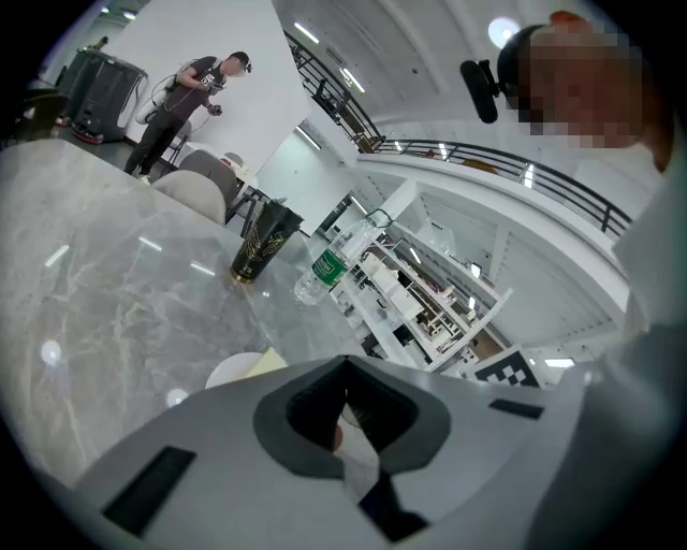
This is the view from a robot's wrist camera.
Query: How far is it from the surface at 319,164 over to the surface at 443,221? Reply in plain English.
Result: About 3.82 m apart.
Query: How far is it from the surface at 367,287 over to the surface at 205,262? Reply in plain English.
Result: About 2.29 m apart.
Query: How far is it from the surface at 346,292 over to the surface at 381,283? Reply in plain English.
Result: About 0.84 m apart.
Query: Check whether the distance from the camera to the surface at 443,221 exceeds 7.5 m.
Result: No.
